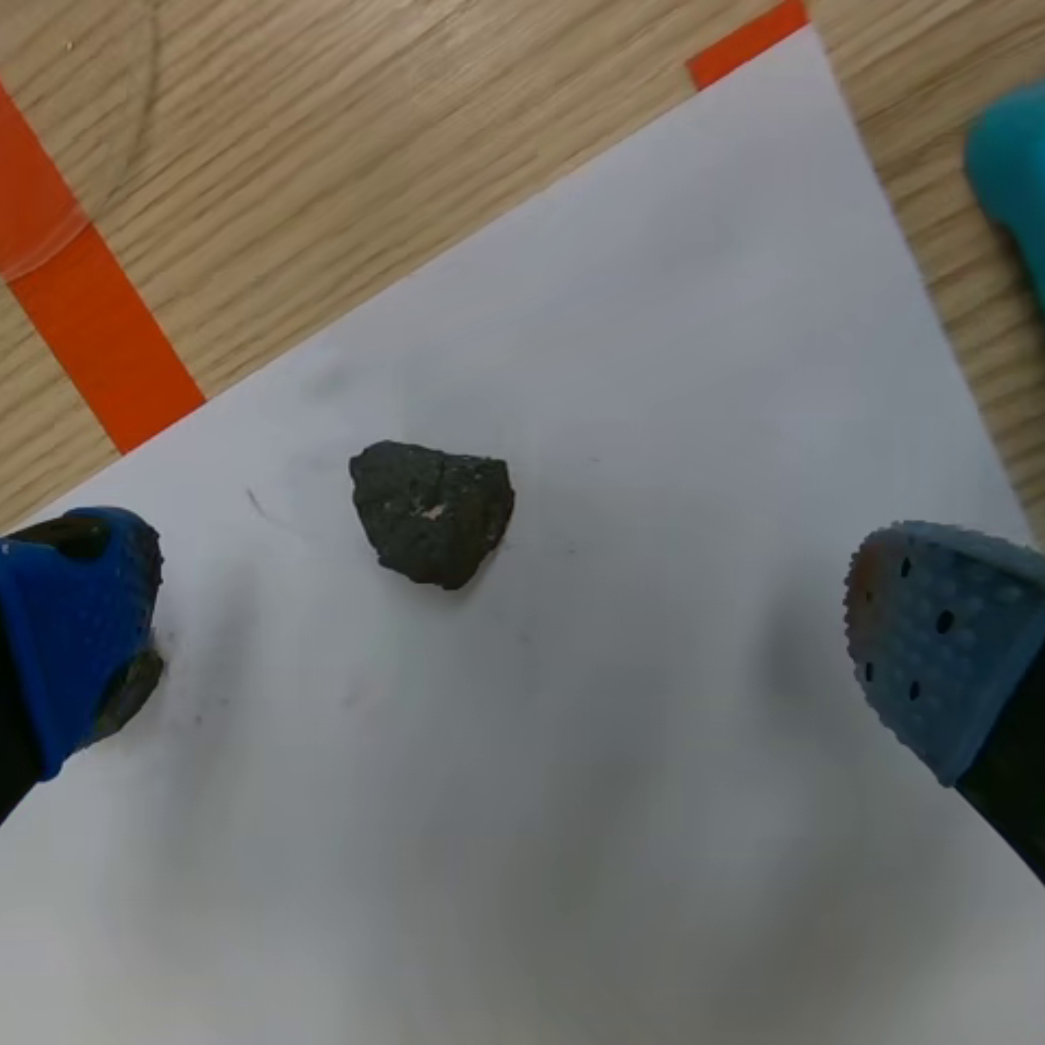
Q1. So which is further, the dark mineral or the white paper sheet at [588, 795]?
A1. The white paper sheet sits farther back.

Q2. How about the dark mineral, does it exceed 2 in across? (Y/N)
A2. N

